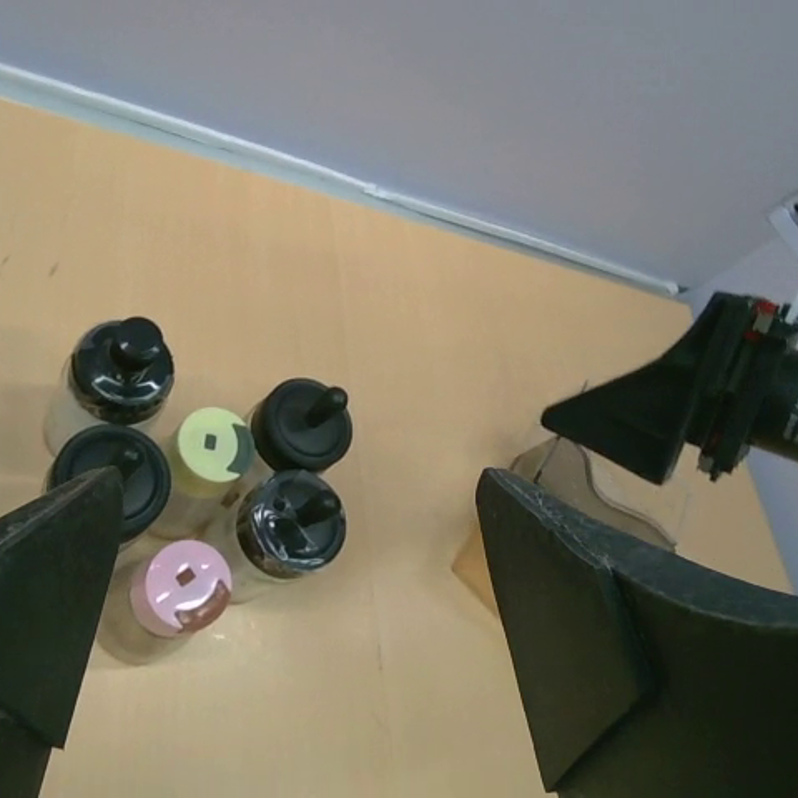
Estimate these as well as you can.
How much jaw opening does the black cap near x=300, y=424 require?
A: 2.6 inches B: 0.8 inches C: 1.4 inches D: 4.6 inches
A
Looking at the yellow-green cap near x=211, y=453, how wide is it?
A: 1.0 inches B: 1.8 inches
B
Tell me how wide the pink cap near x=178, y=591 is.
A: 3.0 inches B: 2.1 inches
B
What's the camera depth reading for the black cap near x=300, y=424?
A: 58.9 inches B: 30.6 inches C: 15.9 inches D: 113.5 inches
C
